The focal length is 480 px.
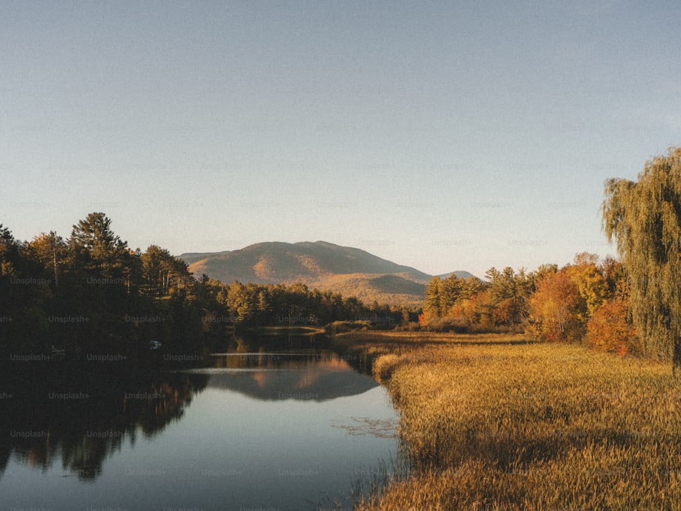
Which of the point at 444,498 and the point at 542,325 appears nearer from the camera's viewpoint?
the point at 444,498

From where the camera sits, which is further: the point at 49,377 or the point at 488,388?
the point at 49,377

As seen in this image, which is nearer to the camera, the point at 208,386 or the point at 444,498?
the point at 444,498

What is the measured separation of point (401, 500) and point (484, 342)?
63.7 m

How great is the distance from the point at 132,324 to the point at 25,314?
2111cm

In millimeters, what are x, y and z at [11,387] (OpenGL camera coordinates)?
(-24669, -9879, -35631)

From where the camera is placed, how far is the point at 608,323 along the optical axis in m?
48.9

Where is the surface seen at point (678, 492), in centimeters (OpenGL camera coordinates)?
(833, -586, -1185)

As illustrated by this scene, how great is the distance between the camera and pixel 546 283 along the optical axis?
7542 centimetres

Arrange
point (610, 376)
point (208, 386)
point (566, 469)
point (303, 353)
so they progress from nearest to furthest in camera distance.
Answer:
point (566, 469)
point (610, 376)
point (208, 386)
point (303, 353)

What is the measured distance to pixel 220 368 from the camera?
2002 inches

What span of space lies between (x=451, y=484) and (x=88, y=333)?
55996 mm

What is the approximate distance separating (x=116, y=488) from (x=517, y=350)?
47023mm

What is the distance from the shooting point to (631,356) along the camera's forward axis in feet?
142

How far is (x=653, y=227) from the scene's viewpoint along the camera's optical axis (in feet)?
78.4

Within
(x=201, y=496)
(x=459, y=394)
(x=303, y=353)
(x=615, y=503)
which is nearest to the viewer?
(x=615, y=503)

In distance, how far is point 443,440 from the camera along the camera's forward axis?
18449mm

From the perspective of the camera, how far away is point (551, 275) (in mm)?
78689

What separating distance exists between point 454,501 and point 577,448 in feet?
19.6

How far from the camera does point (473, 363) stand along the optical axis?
40079 mm

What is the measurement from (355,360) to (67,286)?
35.7 metres

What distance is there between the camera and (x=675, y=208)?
23542 millimetres

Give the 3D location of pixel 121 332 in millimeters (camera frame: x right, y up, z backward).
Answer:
(-29666, -10393, -64533)
